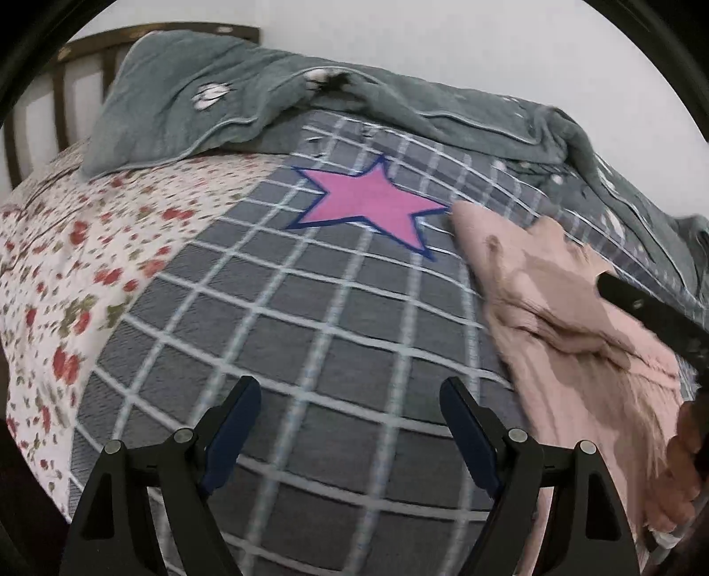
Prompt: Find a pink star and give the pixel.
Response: (372, 204)

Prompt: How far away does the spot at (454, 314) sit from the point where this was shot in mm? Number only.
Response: 168

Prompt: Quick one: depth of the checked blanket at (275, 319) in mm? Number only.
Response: 146

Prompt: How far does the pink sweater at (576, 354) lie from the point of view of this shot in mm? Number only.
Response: 154

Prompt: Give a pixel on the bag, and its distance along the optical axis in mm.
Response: can't see any bag

